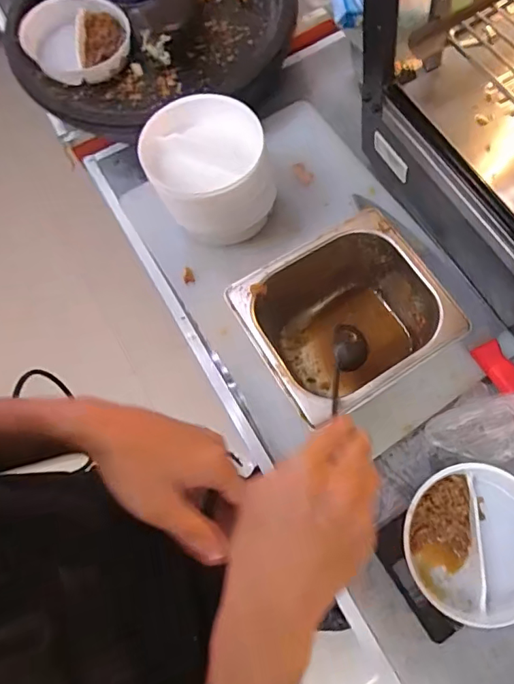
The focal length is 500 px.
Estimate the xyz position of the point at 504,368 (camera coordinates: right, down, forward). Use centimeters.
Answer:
(26.0, 2.7, 47.9)

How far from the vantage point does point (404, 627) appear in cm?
43.8

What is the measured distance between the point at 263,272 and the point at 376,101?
0.228 meters

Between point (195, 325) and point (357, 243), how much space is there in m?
0.205

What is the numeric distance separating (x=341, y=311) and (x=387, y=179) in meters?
0.179

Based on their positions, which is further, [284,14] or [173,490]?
[284,14]

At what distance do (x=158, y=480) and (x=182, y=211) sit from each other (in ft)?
0.992

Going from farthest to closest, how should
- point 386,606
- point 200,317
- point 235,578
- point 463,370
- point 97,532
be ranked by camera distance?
point 200,317 > point 463,370 > point 386,606 > point 97,532 > point 235,578

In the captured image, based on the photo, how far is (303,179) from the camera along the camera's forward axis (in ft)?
2.010

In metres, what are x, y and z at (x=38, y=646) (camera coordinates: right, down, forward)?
(-0.102, 0.149, 0.272)

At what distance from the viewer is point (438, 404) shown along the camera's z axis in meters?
0.500

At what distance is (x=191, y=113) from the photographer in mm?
551

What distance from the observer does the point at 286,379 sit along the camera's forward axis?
1.417 ft

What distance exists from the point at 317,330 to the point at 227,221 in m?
0.156

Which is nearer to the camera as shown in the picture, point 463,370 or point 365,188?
point 463,370

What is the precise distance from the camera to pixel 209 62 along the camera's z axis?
0.656 m

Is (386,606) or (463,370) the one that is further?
(463,370)

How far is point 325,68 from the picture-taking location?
0.690m

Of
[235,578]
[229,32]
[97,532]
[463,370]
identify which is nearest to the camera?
[235,578]

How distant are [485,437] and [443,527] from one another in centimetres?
9.5

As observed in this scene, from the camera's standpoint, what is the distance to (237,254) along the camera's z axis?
602 mm

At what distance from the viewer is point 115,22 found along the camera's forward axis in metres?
0.681

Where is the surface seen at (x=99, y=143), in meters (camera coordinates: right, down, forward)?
(-0.205, -0.275, 0.726)
